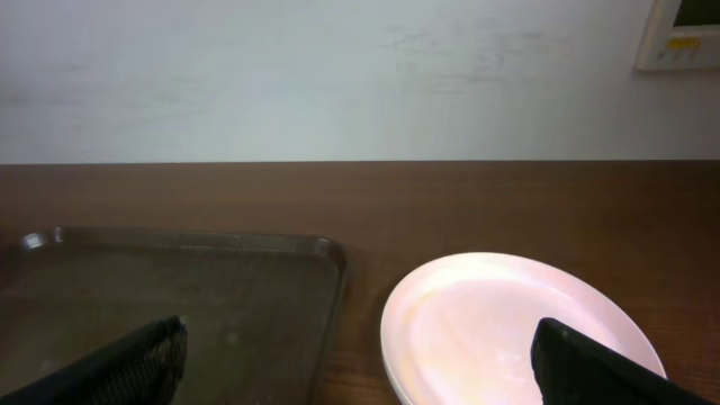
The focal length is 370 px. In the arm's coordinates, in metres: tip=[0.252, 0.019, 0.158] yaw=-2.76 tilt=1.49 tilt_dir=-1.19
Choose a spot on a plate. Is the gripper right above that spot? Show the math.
Plate: at (466, 307)
Where the gripper would land: below the picture
Error right in the picture ≈ 0.086 m
Error up in the picture ≈ 0.165 m
Picture right, in the arm's axes = (cos(yaw), sin(yaw)) = (cos(-2.76), sin(-2.76)) = (-0.928, -0.372)
Picture up, in the arm's axes = (-sin(yaw), cos(yaw)) = (0.372, -0.928)
Move = error right × picture right + error up × picture up = 0.086 × (-0.928, -0.372) + 0.165 × (0.372, -0.928) = (-0.018, -0.185) m
New position = tip + move = (0.252, 0.019) + (-0.018, -0.185) = (0.234, -0.166) m
Length of the move = √((-0.018)² + (-0.185)²) = 0.186 m
Lined up (within 0.02 m)? 0.186 ≥ 0.02, so no
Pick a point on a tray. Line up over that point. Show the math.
Tray: at (93, 280)
Where the gripper would land: below the picture
Error right in the picture ≈ -0.286 m
Error up in the picture ≈ 0.226 m
Picture right, in the arm's axes = (cos(yaw), sin(yaw)) = (cos(-2.76), sin(-2.76)) = (-0.928, -0.372)
Picture up, in the arm's axes = (-sin(yaw), cos(yaw)) = (0.372, -0.928)
Move = error right × picture right + error up × picture up = -0.286 × (-0.928, -0.372) + 0.226 × (0.372, -0.928) = (0.349, -0.103) m
New position = tip + move = (0.252, 0.019) + (0.349, -0.103) = (0.601, -0.084) m
Length of the move = √(0.349² + (-0.103)²) = 0.364 m
Lined up already (within 0.02 m)? 0.364 ≥ 0.02, so no
